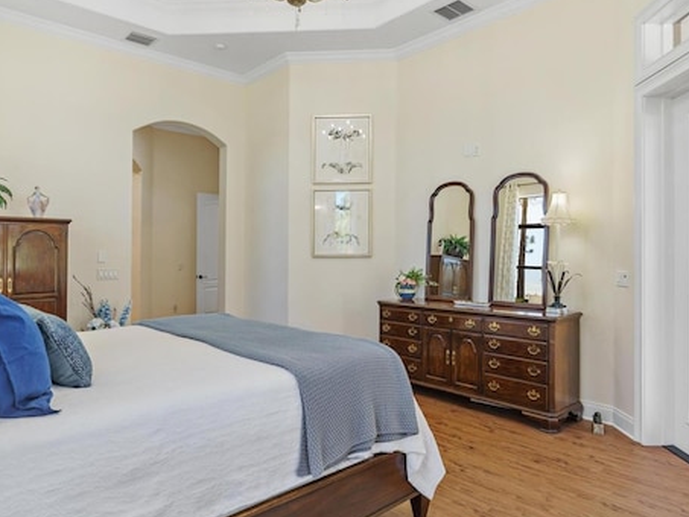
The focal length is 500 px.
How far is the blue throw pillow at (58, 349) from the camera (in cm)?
168.2
